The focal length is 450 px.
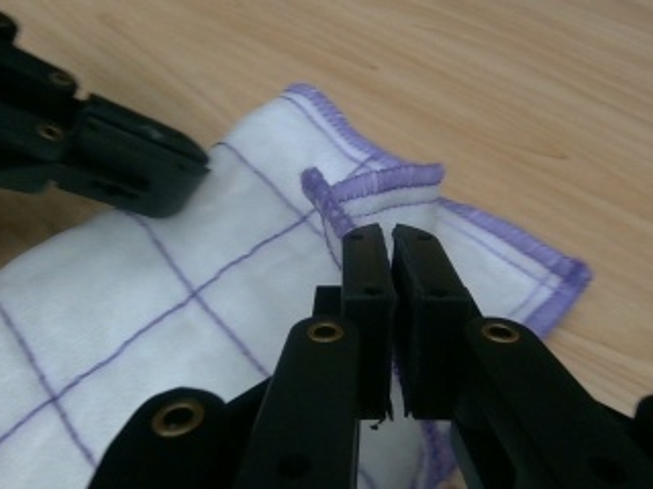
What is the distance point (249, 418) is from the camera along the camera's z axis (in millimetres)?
65

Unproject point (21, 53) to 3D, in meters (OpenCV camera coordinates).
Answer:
(-0.084, -0.053, 0.125)

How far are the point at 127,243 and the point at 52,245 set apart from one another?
0.020 m

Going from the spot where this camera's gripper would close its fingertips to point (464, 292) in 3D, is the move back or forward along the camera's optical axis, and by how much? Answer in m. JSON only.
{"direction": "back", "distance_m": 0.035}

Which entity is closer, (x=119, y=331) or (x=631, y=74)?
(x=119, y=331)

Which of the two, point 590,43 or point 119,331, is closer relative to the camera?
point 119,331

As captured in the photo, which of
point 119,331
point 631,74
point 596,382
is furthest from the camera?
point 631,74

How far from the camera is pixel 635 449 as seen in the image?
0.048 m

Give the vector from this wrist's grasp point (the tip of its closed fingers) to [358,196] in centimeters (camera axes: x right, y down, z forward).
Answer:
(-0.1, -2.4, 4.6)

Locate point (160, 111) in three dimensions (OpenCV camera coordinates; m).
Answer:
(-0.074, -0.060, 0.200)

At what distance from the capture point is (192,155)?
142mm

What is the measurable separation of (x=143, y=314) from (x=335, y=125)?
10.4cm

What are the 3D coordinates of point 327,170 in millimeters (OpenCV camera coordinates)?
(1, -28, 168)

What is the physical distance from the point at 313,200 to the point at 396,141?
0.054m

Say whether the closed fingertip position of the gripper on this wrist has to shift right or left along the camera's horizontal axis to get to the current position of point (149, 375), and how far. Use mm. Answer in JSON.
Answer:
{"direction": "left", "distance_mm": 52}

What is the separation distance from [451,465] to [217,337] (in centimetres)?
6.7

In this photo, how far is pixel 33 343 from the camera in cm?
10.1

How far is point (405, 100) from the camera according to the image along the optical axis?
0.677ft

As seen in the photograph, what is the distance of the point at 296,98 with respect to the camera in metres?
0.180

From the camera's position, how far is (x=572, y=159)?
18.6 centimetres

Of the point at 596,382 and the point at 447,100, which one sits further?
the point at 447,100

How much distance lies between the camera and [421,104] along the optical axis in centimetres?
20.5

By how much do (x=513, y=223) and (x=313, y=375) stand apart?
0.130 metres

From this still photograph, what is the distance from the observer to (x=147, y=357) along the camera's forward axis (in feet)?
0.349

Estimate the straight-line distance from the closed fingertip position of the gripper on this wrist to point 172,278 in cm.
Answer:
5.8

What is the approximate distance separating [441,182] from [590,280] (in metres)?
0.065

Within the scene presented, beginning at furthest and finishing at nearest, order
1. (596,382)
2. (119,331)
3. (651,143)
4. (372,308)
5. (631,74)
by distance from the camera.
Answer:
(631,74) → (651,143) → (596,382) → (119,331) → (372,308)
